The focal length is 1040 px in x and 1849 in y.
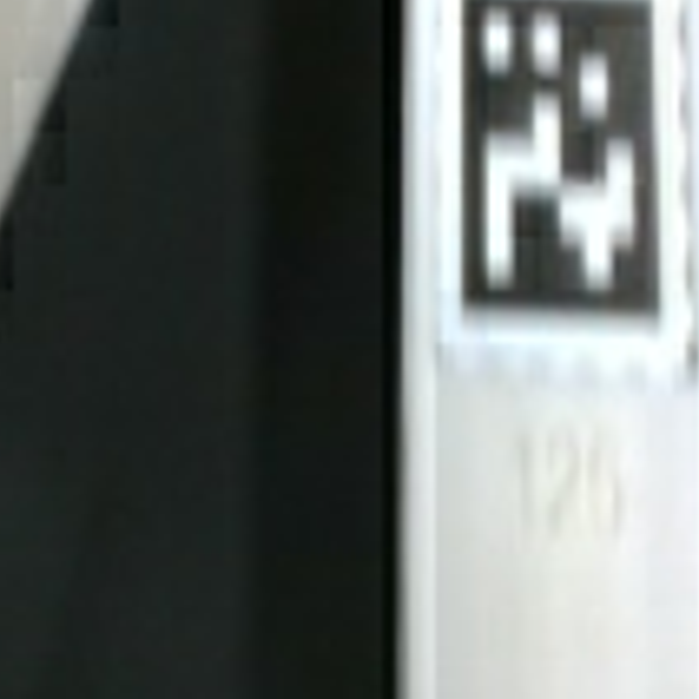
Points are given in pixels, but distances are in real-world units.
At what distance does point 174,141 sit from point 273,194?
1.3 centimetres

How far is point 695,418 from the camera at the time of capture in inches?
3.87

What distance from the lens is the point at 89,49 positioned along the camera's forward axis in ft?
0.449

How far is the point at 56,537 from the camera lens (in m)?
0.127

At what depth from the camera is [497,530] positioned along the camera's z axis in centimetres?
9.7

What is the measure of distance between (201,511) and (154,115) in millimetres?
30

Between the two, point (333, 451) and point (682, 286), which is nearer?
point (682, 286)

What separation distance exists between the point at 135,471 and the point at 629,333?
6.1 cm

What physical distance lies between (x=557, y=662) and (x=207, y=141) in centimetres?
6.3

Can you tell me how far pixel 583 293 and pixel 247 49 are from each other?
55 millimetres

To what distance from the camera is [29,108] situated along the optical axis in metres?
0.132

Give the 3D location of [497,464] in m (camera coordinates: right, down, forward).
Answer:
(0.014, 0.006, 0.098)

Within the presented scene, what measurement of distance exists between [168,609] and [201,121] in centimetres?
3.6

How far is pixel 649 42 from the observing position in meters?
0.105

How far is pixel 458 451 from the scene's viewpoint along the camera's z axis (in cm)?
9.8

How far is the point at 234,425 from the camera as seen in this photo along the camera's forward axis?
129mm

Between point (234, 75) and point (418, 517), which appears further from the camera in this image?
point (234, 75)

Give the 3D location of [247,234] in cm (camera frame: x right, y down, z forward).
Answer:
(-1.3, -0.8, 13.3)

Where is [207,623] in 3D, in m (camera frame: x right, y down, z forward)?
(-0.017, 0.018, 0.126)

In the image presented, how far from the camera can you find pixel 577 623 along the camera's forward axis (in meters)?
0.095

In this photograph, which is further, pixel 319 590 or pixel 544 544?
pixel 319 590
